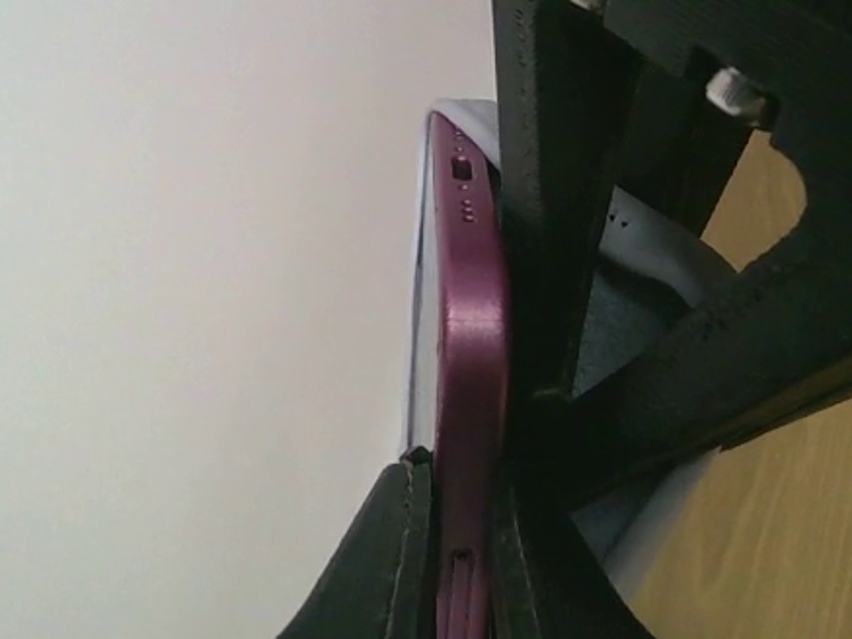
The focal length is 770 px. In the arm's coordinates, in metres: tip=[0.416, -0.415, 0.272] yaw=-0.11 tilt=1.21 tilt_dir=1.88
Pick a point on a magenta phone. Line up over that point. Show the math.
Magenta phone: at (457, 396)
Where the gripper would land: (467, 512)
Gap right in the image: about 0.013 m
Gap up in the image: about 0.008 m
Image right, in the arm's axes = (cos(yaw), sin(yaw)) = (cos(-0.11), sin(-0.11)) = (0.994, -0.110)
Image up, in the arm's axes = (-sin(yaw), cos(yaw)) = (0.110, 0.994)
Move = gap right * image right + gap up * image up = 0.013 * (0.994, -0.110) + 0.008 * (0.110, 0.994) = (0.014, 0.007) m
Goal = tip + move = (0.416, -0.415) + (0.014, 0.007) = (0.430, -0.408) m
Length of the move = sqrt(0.014^2 + 0.007^2) = 0.016 m
Lined up before moving (within 0.02 m)? 0.016 < 0.02, so yes
